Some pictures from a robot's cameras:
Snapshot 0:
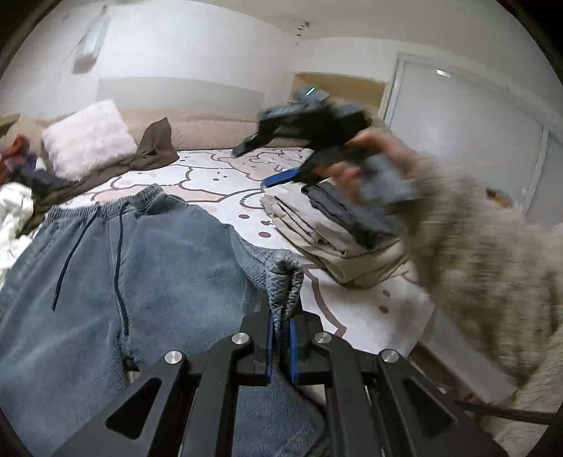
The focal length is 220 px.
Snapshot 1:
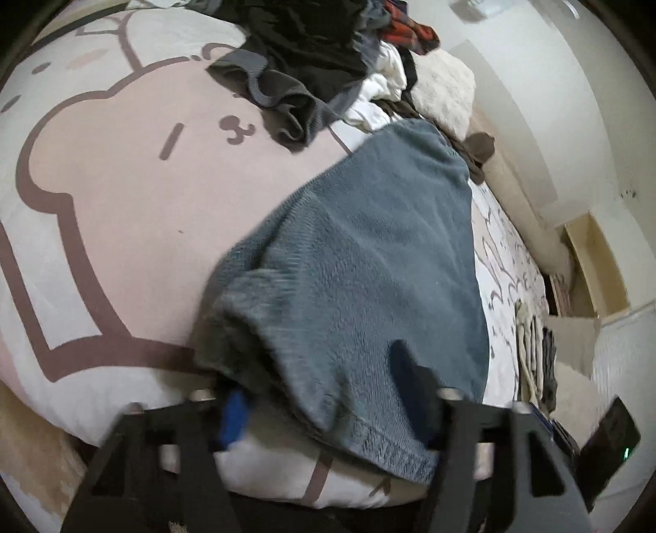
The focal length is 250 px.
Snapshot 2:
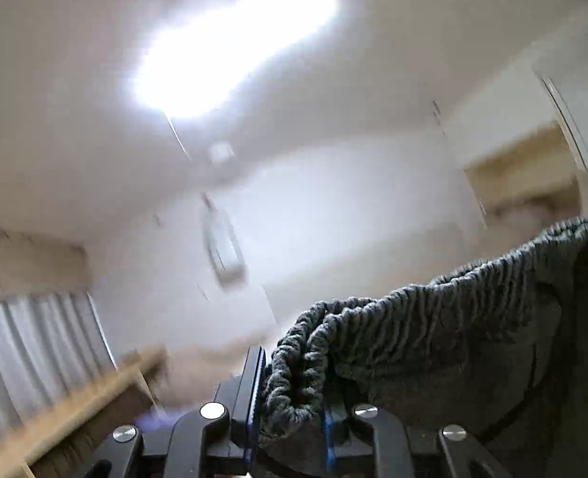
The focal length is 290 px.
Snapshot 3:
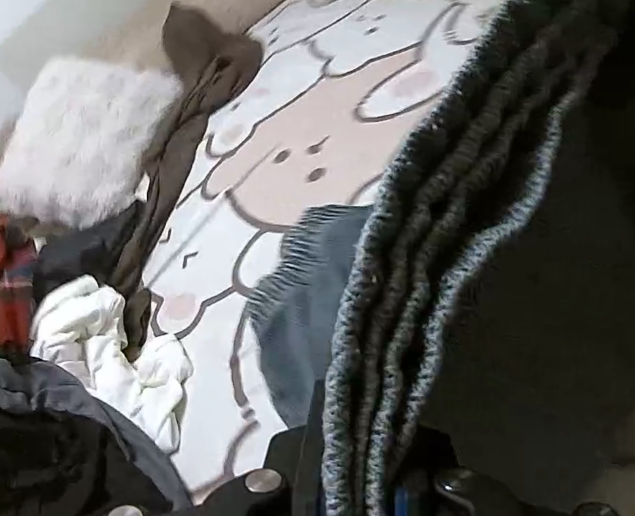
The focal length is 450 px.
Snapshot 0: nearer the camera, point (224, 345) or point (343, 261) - Point (224, 345).
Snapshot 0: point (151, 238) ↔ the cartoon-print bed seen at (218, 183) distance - 36.5 centimeters.
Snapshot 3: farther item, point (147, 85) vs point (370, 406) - Point (147, 85).
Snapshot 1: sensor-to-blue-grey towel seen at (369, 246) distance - 18.7 centimeters.
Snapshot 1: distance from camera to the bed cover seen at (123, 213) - 8.7 centimeters.
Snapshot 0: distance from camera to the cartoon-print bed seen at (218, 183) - 63.1 centimeters.
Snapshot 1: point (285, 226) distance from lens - 13.6 centimeters.
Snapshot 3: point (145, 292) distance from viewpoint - 57.4 centimeters.
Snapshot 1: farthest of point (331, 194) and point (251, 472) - Point (331, 194).
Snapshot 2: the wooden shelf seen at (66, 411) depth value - 47.6 centimeters.
